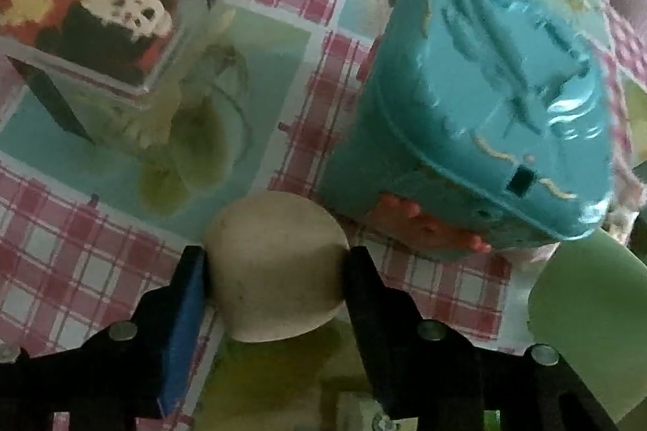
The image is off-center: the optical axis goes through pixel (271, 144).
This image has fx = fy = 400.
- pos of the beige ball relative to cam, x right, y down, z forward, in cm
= 0.1, 2.8, 11.6
